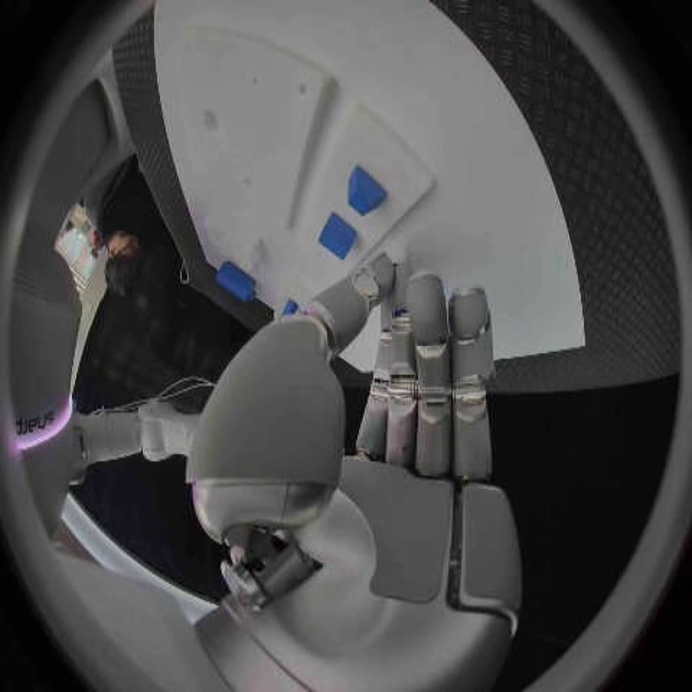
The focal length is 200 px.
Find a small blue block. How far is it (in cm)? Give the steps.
Position in the image: (366, 193)
Endpoints: (349, 179), (377, 207)
Span in pixels = √((377 - 349)² + (207 - 179)²) = 40 px
Actual span ≈ 1.9 cm
Distance from the camera = focal length · actual span / span in pixels = 200 · 1.9 / 40 = 9.5 cm
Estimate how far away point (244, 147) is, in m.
0.10
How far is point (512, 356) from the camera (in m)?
0.16
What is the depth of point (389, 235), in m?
0.13
